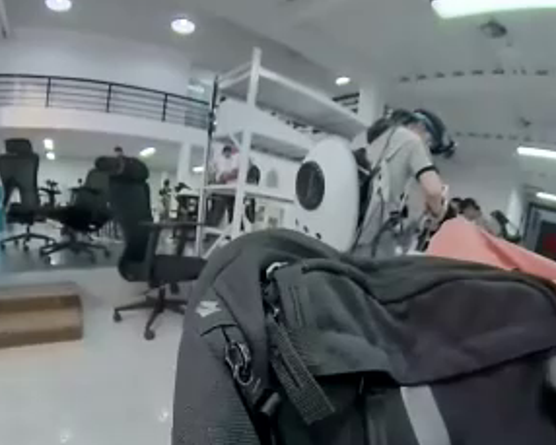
the point at x=41, y=331 depth value - 1.31 m.
closer to camera (the point at x=228, y=189 vs the point at x=162, y=430) - The point at x=162, y=430.
the point at x=20, y=152 distance from viewpoint - 2.46 m.
Distance (the point at x=80, y=412, the point at x=41, y=331) - 0.73 m.
the point at x=20, y=152 → the point at x=228, y=189 length - 2.26 m.
the point at x=6, y=183 depth (from camera) - 2.41 m.
the point at x=80, y=412 observed depth - 0.88 m.
depth reading for the point at x=290, y=103 - 2.68 m.
